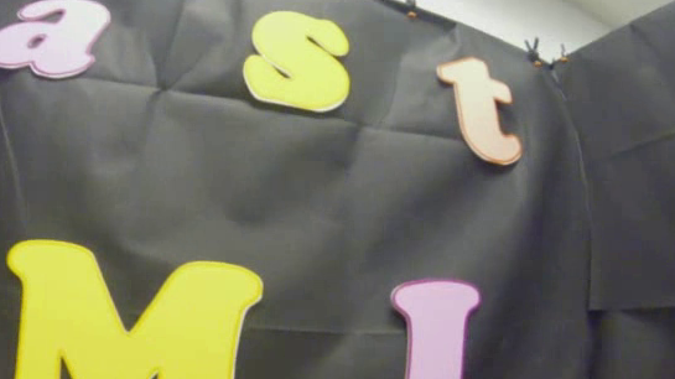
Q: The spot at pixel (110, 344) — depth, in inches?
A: 15.5 inches
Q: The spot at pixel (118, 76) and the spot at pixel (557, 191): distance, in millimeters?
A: 861 millimeters
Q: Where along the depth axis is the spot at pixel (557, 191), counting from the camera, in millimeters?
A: 746 millimeters
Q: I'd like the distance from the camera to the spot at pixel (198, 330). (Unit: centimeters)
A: 44.4 centimeters
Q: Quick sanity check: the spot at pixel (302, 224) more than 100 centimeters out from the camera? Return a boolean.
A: false
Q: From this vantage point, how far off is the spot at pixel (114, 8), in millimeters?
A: 603 millimeters
